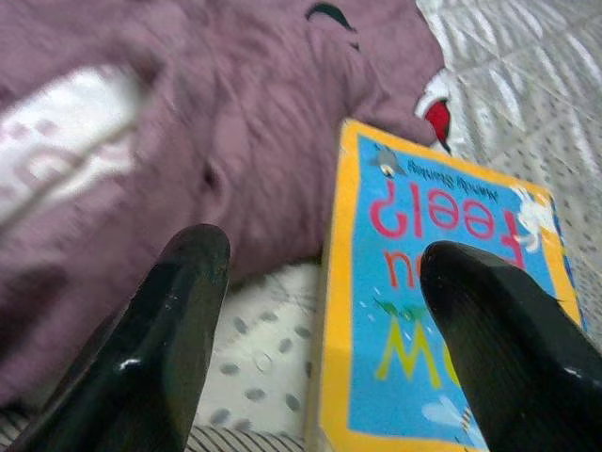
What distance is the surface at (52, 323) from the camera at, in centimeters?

around 9.2 cm

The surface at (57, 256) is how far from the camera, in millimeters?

around 90 mm

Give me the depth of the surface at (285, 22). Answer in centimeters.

around 20.6 cm

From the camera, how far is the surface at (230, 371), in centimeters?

around 17.0 cm

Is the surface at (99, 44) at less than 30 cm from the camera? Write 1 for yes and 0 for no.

1

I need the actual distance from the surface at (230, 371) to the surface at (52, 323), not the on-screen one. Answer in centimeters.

around 9.3 cm

